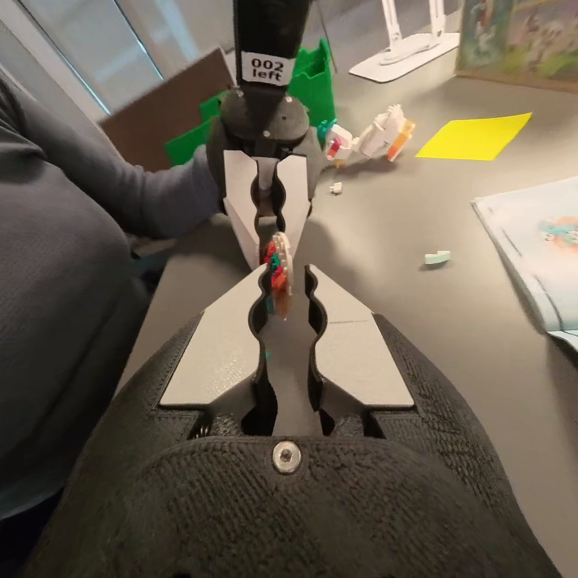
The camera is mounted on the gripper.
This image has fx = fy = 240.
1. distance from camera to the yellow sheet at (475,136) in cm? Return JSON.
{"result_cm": 26.5}
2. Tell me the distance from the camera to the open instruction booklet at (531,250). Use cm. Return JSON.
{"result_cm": 16.2}
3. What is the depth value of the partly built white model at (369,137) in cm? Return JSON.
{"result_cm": 28.8}
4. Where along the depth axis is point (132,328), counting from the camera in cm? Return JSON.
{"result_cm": 30.6}
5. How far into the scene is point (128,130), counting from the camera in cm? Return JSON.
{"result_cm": 245.3}
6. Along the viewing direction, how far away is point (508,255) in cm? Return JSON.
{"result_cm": 16.7}
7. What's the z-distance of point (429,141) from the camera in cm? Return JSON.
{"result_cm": 29.3}
